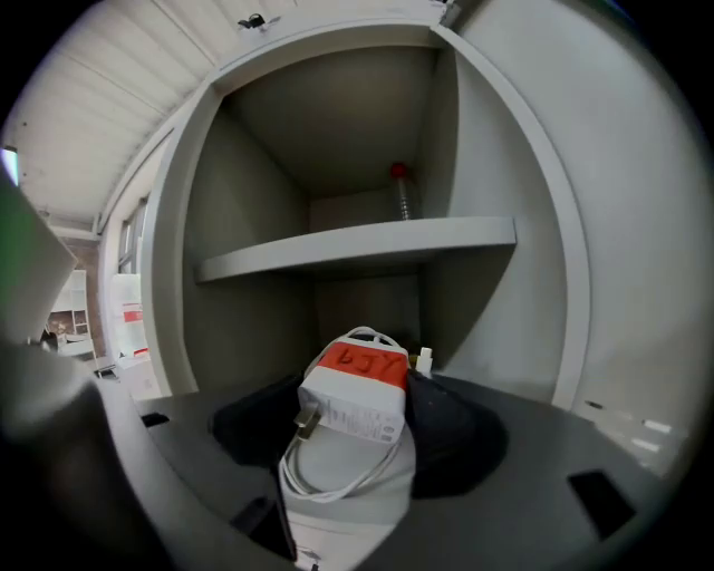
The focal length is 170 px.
Roughly how far is the bare shelf seen at (357,248) from the white charger seen at (351,392) in the actual scene? Use mm.
84 mm
Estimate the camera's range to the bare shelf seen at (357,248). Use mm.
109 mm
In this picture, how far from the camera is the surface at (218,299)? Use mm.
157 mm
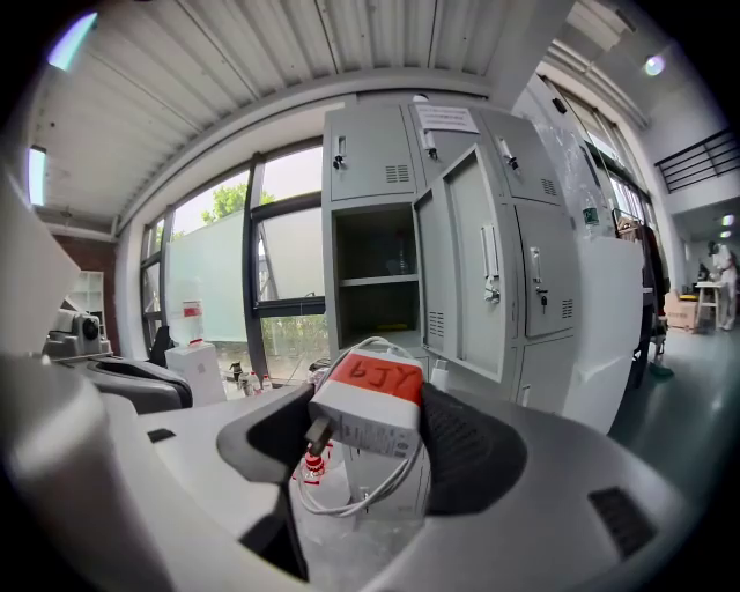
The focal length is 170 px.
Roughly how far is the surface at (489,287) from the white charger seen at (368,408) in the actual scene? Use mm.
285 mm
Estimate the camera's range to the white charger seen at (368,408). Use mm.
74 mm
In this picture, how far from the camera is the surface at (231,352)? Use mm.
1433 mm
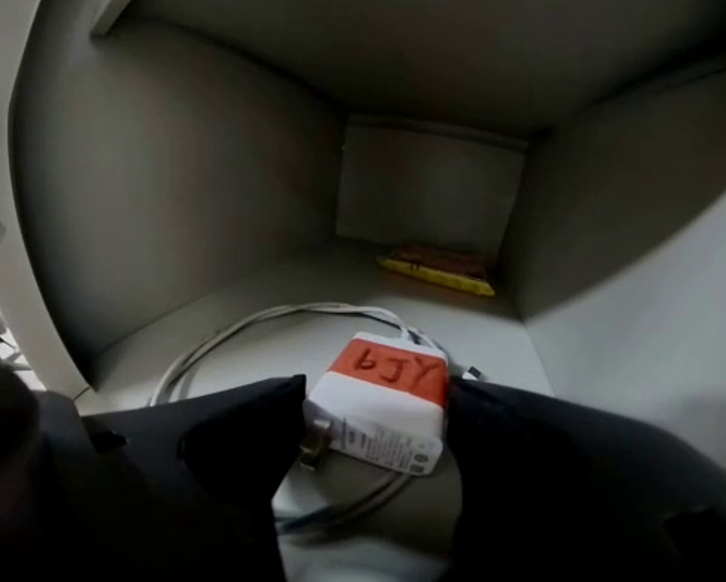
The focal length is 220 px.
Roughly how far is the surface at (344,137) from the surface at (539,88) in the actual scene? Use mm.
292 mm
Estimate the camera's range to the flat yellow strip seen at (436,274). Use mm.
247 mm
In this picture, how far from the camera is the white charger seen at (383,398)? Use mm.
83 mm
